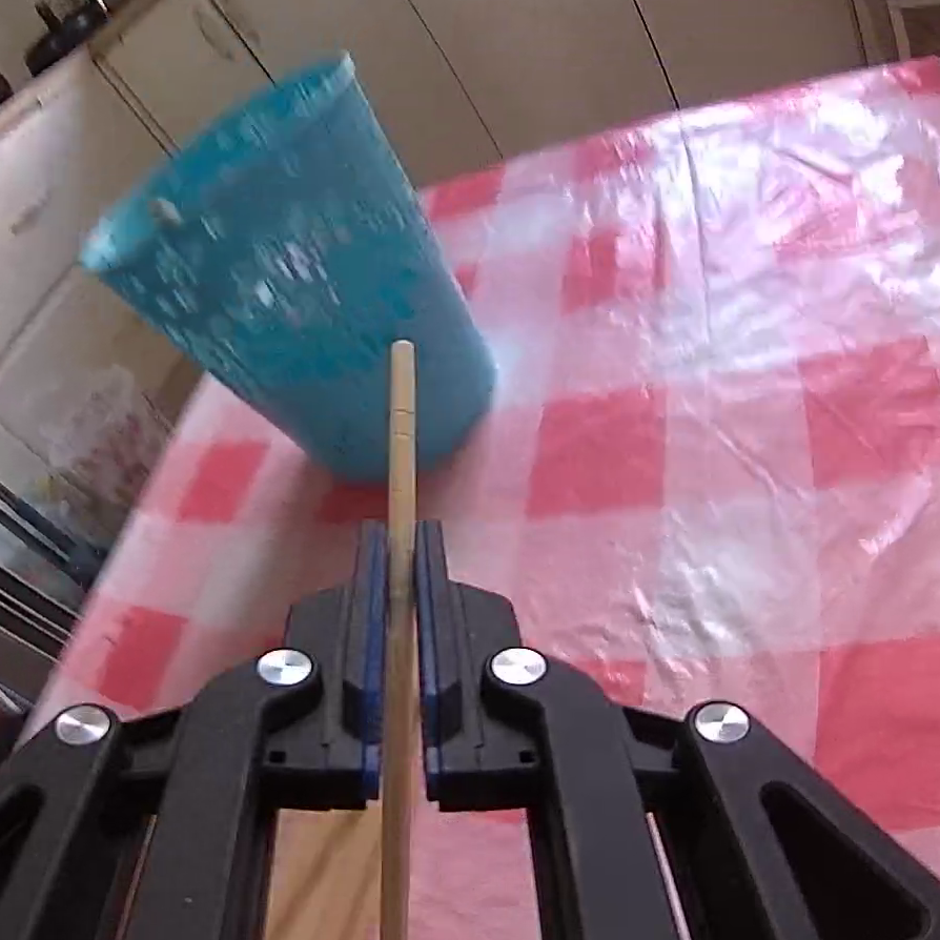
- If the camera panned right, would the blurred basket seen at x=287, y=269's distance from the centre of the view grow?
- yes
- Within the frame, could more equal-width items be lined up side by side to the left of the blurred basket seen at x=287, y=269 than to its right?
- no
